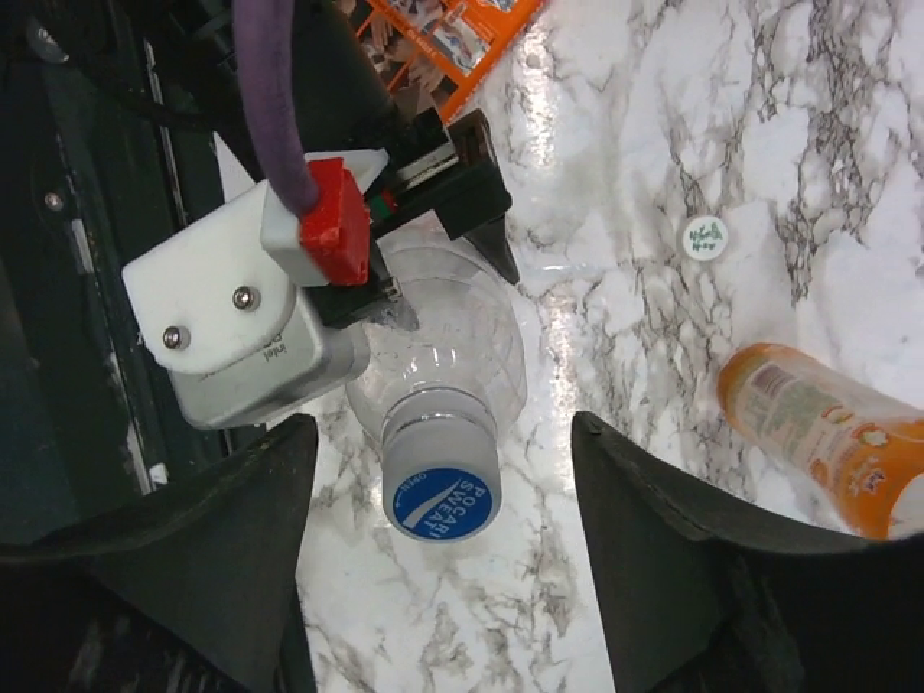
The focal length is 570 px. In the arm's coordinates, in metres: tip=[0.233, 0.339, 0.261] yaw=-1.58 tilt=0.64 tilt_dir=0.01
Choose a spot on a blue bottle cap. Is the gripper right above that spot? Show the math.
Blue bottle cap: pixel (441, 498)
Spot straight below the gripper: (442, 424)
Offset right in the picture ≈ 0.000 m
Offset up in the picture ≈ -0.014 m
Picture right, in the arm's axes = (cos(yaw), sin(yaw)) = (cos(-1.58), sin(-1.58)) = (-0.009, -1.000)
Picture up, in the arm's axes = (-sin(yaw), cos(yaw)) = (1.000, -0.009)
Move = offset right × picture right + offset up × picture up = 0.000 × (-0.009, -1.000) + (-0.014) × (1.000, -0.009) = (-0.014, 0.000) m
New position = tip + move = (0.233, 0.339) + (-0.014, 0.000) = (0.219, 0.339) m
Distance to move = √((-0.014)² + 0.000²) = 0.014 m
Lined up (within 0.02 m)? 0.014 < 0.02, so yes
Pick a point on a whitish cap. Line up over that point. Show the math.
Whitish cap: pixel (703, 236)
Spot straight below the gripper: (442, 424)
Offset right in the picture ≈ 0.156 m
Offset up in the picture ≈ 0.040 m
Picture right, in the arm's axes = (cos(yaw), sin(yaw)) = (cos(-1.58), sin(-1.58)) = (-0.009, -1.000)
Picture up, in the arm's axes = (-sin(yaw), cos(yaw)) = (1.000, -0.009)
Move = offset right × picture right + offset up × picture up = 0.156 × (-0.009, -1.000) + 0.040 × (1.000, -0.009) = (0.039, -0.156) m
New position = tip + move = (0.233, 0.339) + (0.039, -0.156) = (0.272, 0.183) m
Distance to move = √(0.039² + (-0.156)²) = 0.161 m
Lined up to begin with (within 0.02 m)? 0.161 ≥ 0.02, so no
